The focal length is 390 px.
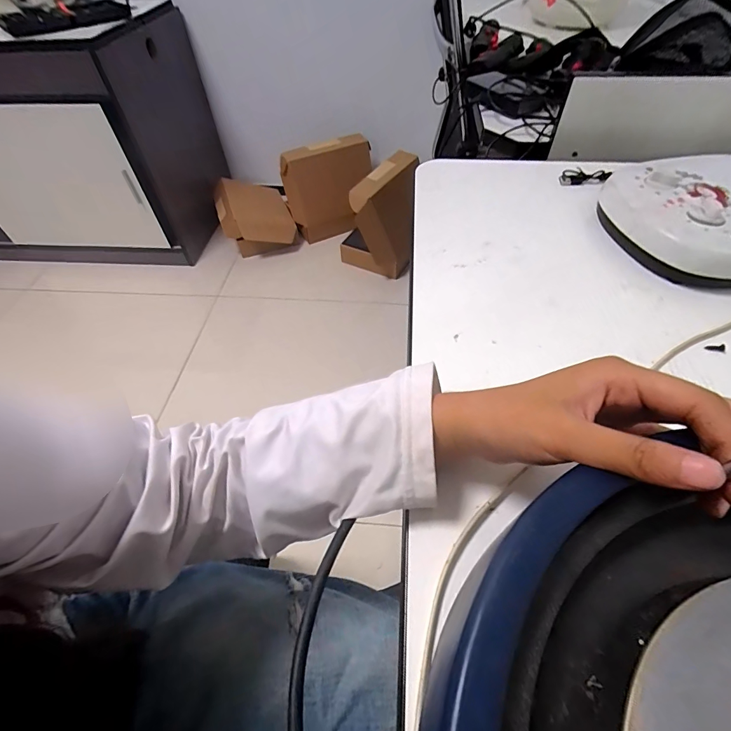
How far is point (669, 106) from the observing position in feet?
1.753

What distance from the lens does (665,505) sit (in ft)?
0.579

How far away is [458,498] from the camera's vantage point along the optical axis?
25.2 cm

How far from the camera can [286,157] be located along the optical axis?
145.2 cm

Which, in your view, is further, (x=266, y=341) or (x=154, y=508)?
(x=266, y=341)

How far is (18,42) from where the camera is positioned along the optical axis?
1.030 meters

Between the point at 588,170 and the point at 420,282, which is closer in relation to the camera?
the point at 420,282

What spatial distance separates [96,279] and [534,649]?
73.95 inches

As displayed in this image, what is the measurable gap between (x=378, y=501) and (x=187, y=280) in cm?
160.5

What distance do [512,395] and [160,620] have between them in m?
0.356

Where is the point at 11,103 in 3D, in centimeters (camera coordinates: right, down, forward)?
(-107.1, -79.0, 117.1)

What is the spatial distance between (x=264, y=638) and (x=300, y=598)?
42 mm

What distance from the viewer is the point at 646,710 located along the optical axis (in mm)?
136

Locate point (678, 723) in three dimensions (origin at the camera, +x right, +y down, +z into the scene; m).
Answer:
(0.108, 0.123, 0.133)

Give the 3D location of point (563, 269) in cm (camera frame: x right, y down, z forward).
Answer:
(20.1, -9.7, 39.3)

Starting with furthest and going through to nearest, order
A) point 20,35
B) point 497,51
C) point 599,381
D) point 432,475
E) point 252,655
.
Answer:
point 20,35
point 497,51
point 252,655
point 432,475
point 599,381

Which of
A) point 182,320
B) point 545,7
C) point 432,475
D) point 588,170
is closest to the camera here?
point 432,475

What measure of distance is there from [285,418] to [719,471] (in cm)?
22.6

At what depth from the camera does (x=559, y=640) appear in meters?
0.169

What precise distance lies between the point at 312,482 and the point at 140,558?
116mm

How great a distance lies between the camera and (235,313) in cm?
145.3

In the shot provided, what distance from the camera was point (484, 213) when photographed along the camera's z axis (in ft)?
1.486

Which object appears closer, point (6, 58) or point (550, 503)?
point (550, 503)
